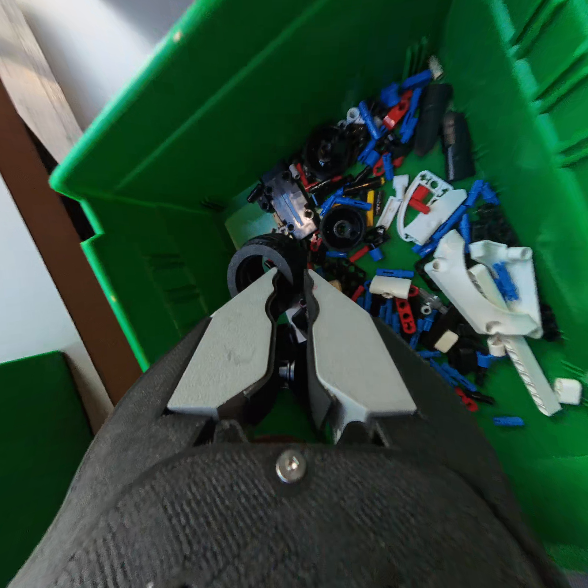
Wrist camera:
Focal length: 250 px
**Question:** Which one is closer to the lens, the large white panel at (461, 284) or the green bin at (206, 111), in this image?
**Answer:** the green bin

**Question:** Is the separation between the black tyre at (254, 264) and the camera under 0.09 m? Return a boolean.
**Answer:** false

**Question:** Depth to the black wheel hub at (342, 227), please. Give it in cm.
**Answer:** approx. 17.2 cm

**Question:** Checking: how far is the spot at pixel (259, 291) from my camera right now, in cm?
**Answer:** approx. 11.0 cm

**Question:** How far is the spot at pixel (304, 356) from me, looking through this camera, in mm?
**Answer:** approx. 192 mm

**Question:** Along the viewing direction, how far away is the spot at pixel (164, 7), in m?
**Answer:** approx. 0.193 m

